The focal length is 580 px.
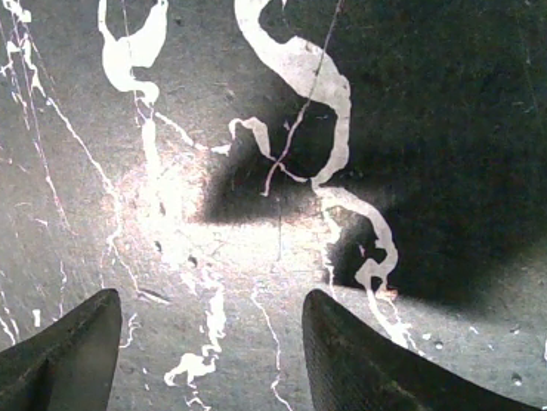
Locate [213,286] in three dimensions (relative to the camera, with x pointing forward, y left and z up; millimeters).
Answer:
(172, 18, -24)

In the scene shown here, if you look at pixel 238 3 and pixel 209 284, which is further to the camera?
pixel 209 284

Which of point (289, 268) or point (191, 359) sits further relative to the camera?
point (191, 359)

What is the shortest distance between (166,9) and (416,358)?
9.8cm

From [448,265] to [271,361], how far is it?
0.063 metres

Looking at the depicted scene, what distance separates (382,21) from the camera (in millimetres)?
127

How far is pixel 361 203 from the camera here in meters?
0.147

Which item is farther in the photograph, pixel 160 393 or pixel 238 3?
pixel 160 393

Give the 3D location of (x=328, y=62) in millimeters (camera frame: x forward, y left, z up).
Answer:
(134, -12, 32)

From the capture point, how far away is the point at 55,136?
6.57 inches

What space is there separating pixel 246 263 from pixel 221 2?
7.0 centimetres

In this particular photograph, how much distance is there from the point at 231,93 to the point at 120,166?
0.137ft

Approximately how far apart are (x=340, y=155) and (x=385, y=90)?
0.062ft

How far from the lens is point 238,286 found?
0.555 ft

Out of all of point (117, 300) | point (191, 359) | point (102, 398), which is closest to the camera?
point (102, 398)

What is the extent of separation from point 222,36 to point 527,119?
70mm

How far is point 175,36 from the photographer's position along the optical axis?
0.143 metres

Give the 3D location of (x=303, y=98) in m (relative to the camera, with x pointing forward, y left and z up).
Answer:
(0.139, -0.007, 0.025)

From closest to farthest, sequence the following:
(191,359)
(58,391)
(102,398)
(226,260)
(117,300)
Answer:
(58,391), (102,398), (117,300), (226,260), (191,359)

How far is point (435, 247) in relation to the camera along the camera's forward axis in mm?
145

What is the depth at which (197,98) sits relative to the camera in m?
0.148

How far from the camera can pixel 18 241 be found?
190 mm

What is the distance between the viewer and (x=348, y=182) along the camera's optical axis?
0.145 meters
